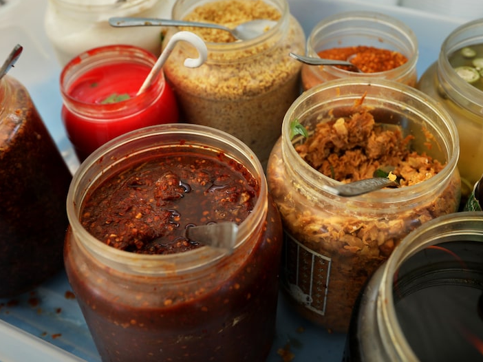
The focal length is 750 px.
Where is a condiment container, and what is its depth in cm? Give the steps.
Pixel: (366, 218)
Edges: (302, 315), (403, 86)
Span in the image = √((403 - 302)² + (315 - 86)²) = 250 px
Real span ≈ 16.5 cm
Distance = focal length × real span / span in the image = 750 × 16.5 / 250 = 49.5 cm
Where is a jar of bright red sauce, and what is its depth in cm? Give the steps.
Pixel: (112, 96)
Edges: (61, 115), (163, 76)
Span in the image = √((163 - 61)² + (115 - 76)²) = 109 px
Real span ≈ 8.3 cm
Distance = focal length × real span / span in the image = 750 × 8.3 / 109 = 57.1 cm
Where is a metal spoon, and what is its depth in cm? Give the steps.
Pixel: (237, 32)
Edges: (109, 20), (271, 27)
Span in the image = √((271 - 109)² + (27 - 20)²) = 162 px
Real span ≈ 12.6 cm
Distance = focal length × real span / span in the image = 750 × 12.6 / 162 = 58.3 cm
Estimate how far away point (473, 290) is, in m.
0.439
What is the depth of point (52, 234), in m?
0.561
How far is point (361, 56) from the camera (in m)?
0.584
